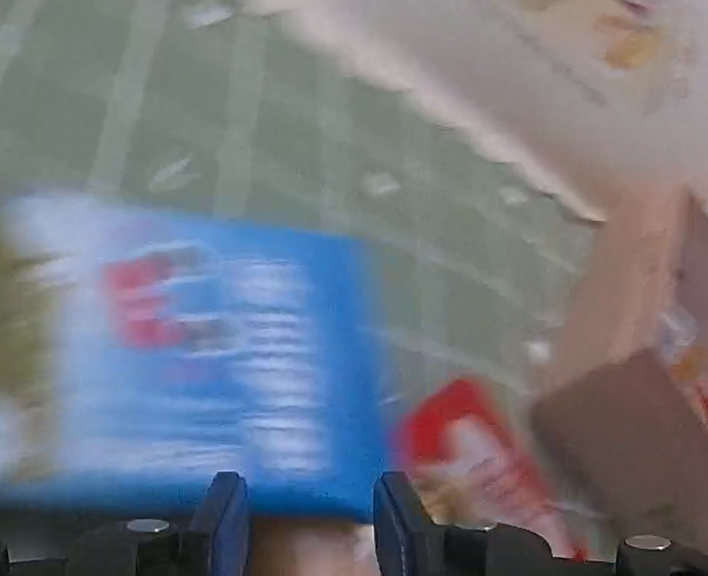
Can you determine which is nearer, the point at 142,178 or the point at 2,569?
the point at 2,569

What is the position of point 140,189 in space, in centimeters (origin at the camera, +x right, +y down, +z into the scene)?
(-7.1, -3.3, 25.6)

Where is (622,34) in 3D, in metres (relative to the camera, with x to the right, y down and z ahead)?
(0.166, -0.155, 0.449)

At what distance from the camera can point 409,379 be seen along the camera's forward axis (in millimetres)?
300

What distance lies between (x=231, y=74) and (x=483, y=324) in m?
0.15

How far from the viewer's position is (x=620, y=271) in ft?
1.32

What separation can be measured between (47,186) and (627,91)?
0.37m

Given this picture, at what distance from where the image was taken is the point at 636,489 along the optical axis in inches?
13.19

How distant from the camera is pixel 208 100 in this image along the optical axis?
302 millimetres

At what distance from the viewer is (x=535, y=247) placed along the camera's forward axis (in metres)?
0.42

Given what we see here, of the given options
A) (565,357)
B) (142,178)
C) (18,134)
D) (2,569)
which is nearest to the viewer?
(2,569)

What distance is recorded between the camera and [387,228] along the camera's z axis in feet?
1.11

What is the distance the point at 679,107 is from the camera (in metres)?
0.48

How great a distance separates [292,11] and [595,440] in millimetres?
247

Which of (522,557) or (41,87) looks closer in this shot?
(522,557)

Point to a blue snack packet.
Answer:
(147,343)

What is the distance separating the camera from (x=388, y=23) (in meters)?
0.40

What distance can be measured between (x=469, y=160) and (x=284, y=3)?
0.421 ft
